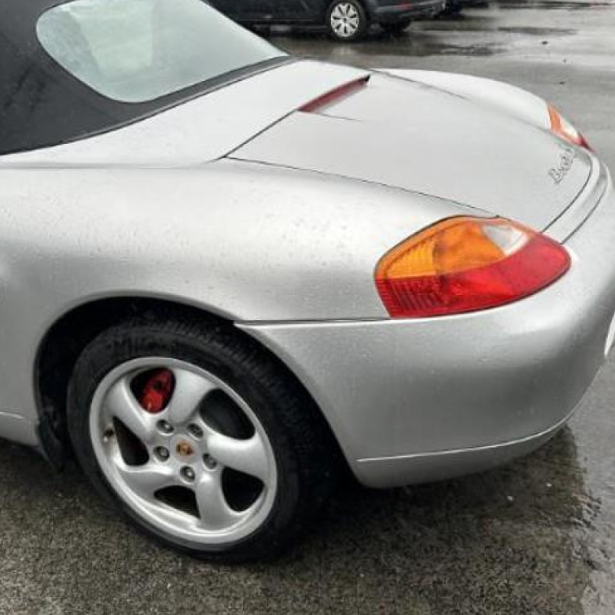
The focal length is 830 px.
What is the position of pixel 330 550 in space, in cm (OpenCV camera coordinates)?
(6, 66, 225)

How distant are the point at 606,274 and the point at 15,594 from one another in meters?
1.70

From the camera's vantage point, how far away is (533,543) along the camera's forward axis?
2236mm

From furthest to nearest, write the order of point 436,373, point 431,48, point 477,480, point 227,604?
point 431,48, point 477,480, point 227,604, point 436,373

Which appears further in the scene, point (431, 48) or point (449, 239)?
point (431, 48)

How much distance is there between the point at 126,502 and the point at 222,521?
0.29 meters

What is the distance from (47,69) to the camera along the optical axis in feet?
7.63

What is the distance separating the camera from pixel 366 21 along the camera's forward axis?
11.0 meters

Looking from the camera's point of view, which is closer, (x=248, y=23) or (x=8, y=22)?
(x=8, y=22)

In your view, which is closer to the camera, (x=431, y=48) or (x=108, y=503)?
(x=108, y=503)

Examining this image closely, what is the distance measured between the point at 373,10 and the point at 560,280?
32.1 ft

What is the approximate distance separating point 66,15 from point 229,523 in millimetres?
1584

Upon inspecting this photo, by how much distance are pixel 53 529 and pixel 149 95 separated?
1.29 meters

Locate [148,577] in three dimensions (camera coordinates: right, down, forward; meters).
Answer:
(-0.42, 0.71, 2.18)

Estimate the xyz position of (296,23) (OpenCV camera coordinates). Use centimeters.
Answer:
(-15, -388, 1133)

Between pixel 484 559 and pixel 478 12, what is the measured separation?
13672mm

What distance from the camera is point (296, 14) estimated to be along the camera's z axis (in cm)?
1120

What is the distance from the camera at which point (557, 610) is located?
202 cm

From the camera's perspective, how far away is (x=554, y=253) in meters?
1.93

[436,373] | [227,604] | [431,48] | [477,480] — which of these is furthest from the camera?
[431,48]

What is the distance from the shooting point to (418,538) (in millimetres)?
2272

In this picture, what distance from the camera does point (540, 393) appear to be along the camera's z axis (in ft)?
6.02

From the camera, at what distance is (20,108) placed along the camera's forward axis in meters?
2.29
